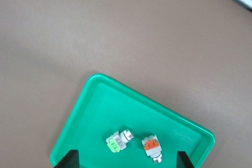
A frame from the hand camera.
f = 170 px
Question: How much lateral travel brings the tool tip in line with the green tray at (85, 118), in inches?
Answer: left by 4.6

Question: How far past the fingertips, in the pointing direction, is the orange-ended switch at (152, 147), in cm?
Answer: 21.9

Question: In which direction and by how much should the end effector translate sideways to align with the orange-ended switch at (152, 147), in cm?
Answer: right by 4.2

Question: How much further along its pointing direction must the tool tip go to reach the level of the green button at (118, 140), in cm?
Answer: 21.3

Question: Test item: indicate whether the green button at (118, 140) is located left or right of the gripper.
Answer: left

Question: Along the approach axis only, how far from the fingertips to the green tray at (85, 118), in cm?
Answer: 23.6

